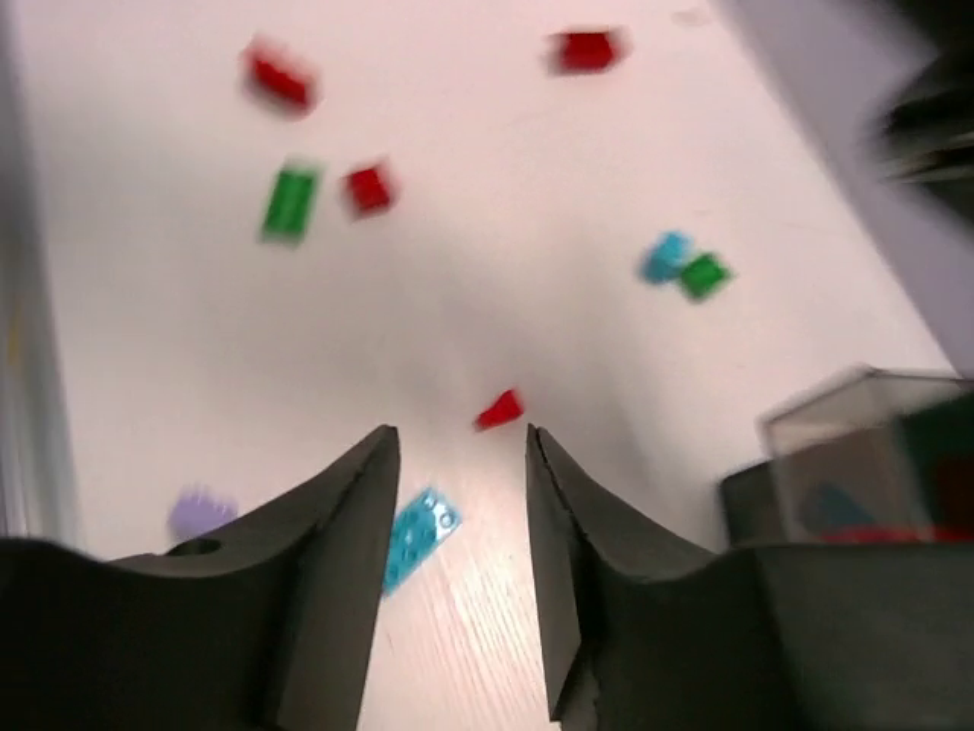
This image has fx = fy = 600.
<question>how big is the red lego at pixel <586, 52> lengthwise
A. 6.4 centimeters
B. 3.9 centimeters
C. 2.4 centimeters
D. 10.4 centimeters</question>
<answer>A. 6.4 centimeters</answer>
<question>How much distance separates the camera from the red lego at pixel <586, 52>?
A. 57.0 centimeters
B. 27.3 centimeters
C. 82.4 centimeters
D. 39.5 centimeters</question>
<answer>A. 57.0 centimeters</answer>
